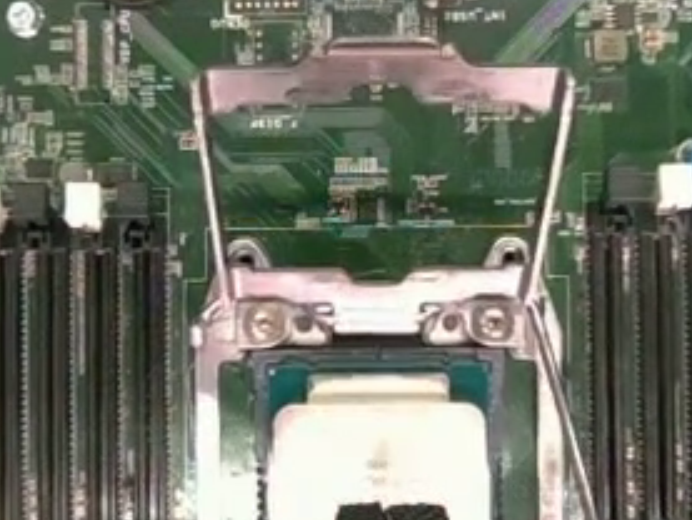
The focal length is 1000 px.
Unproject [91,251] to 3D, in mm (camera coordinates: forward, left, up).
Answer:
(204, 53, 2)

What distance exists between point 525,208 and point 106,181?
0.09 m

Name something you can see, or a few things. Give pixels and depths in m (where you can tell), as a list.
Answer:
- thin wire locking lever [583,486]
- cpu cover [383,81]: 0.203 m

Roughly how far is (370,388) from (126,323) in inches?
2.07

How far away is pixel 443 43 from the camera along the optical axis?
210mm

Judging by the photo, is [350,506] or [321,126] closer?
[350,506]

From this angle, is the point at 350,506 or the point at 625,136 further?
the point at 625,136

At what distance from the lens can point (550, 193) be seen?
0.668 ft

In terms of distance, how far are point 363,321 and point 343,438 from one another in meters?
0.02

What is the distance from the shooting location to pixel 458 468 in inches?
7.95

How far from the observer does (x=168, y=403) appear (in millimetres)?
209

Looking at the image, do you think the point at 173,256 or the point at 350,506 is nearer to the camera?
the point at 350,506

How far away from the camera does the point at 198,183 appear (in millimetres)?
209

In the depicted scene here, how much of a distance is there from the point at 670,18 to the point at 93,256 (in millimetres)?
130

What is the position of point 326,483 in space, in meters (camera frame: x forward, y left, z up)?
(0.197, 0.004, -0.043)

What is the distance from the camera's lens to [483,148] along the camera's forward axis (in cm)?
20.7

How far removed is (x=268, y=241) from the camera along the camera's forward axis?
20.8cm

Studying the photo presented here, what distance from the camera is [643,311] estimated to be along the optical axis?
0.678 ft
